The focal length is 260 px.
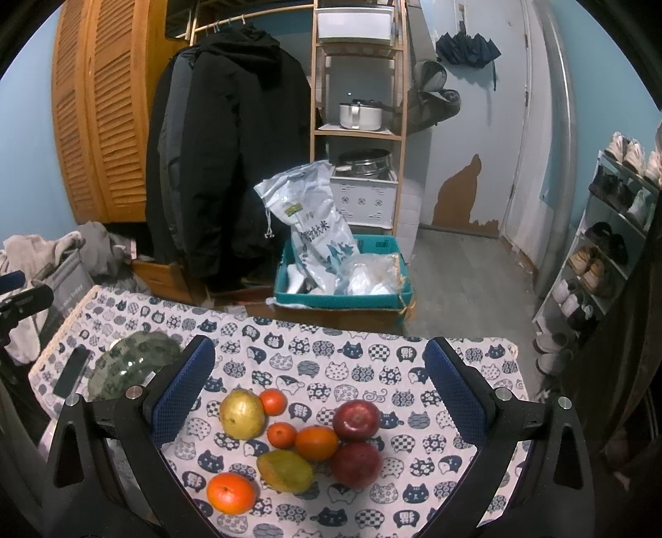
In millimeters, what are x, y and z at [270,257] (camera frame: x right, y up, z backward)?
(-153, 33, -778)

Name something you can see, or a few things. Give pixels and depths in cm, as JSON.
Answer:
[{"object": "fruits", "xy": [298, 439], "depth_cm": 29.7}]

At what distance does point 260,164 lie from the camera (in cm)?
63.5

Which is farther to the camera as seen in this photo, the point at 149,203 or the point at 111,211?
the point at 111,211

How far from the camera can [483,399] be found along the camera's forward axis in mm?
62

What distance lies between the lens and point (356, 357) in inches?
17.64

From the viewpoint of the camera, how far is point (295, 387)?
40.5 centimetres

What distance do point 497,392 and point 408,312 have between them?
634 mm

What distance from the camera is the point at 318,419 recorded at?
36.4cm

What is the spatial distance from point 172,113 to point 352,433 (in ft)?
2.747

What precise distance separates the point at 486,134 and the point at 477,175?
0.296m

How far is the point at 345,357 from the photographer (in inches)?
17.60

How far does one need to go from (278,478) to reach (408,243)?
1.182m

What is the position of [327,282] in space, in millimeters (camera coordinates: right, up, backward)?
(18, -37, -675)

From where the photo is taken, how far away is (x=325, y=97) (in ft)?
2.873

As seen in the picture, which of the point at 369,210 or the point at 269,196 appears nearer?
the point at 269,196

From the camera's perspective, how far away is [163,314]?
20.57 inches

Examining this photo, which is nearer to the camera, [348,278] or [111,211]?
[348,278]
